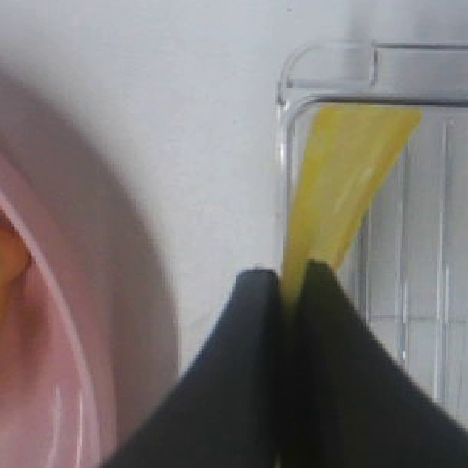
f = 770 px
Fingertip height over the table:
98 mm
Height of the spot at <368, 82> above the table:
0 mm
